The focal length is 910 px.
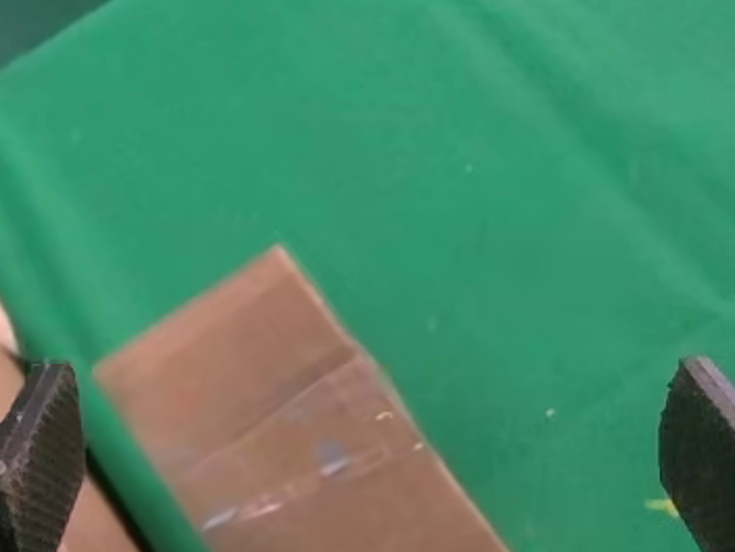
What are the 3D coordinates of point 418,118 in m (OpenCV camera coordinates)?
(0.026, -0.081, 0.484)

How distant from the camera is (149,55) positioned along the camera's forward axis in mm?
488

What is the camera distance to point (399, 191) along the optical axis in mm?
473

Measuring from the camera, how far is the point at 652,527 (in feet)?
1.417

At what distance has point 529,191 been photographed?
0.475m

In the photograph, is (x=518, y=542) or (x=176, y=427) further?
(x=518, y=542)

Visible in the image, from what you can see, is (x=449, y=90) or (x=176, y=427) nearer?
(x=176, y=427)

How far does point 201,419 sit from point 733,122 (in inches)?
14.97

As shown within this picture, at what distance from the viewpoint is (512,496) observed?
0.434 m

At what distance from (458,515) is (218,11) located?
0.372 metres

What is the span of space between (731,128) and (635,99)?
5.1 cm

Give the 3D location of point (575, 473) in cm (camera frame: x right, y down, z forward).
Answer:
(9.9, 9.5, 43.7)

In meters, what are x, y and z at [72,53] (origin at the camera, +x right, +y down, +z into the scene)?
(-0.159, -0.119, 0.487)

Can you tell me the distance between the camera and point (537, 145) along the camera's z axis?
1.581ft

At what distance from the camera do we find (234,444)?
19.9 centimetres

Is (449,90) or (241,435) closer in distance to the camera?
(241,435)

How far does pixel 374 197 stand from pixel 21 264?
183 millimetres

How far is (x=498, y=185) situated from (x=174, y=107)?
0.570ft

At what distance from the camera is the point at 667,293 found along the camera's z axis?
18.21 inches

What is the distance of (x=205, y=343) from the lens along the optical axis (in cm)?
20.4

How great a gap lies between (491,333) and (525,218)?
63 millimetres
